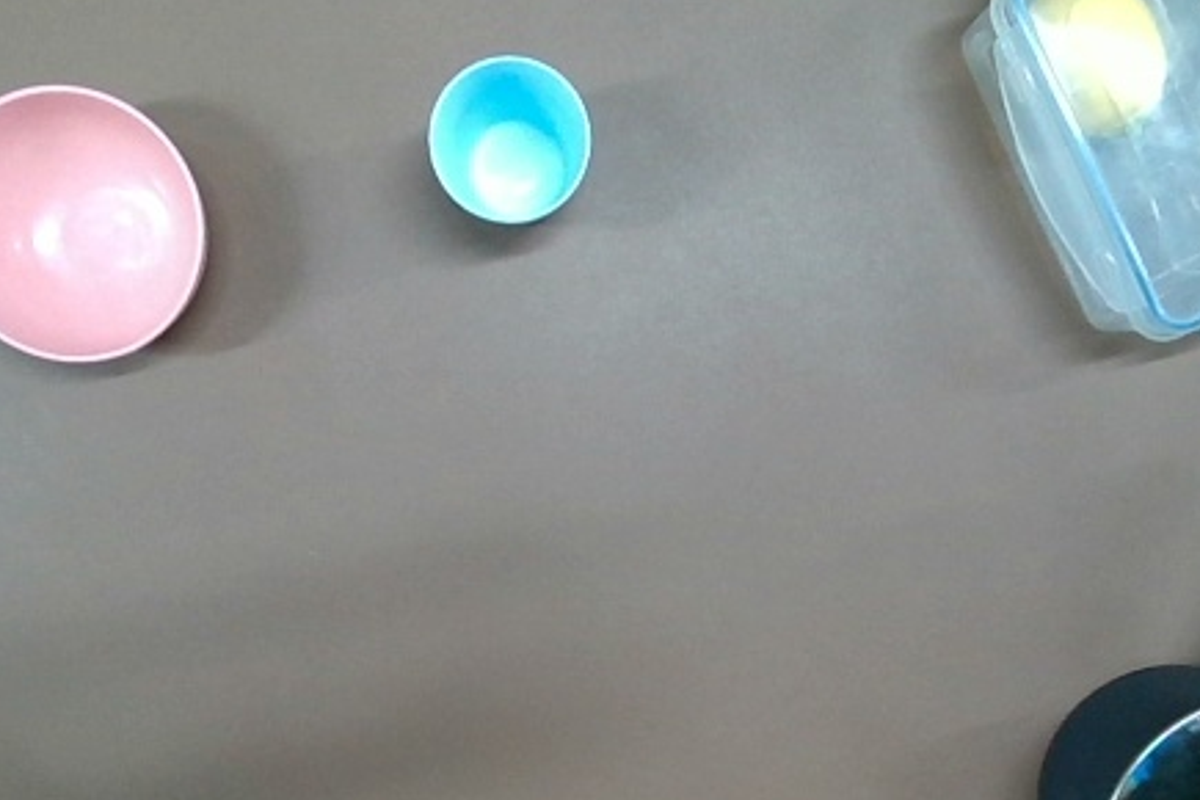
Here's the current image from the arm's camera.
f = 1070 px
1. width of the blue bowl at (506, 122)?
8.0 cm
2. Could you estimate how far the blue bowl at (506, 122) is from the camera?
55.7 cm
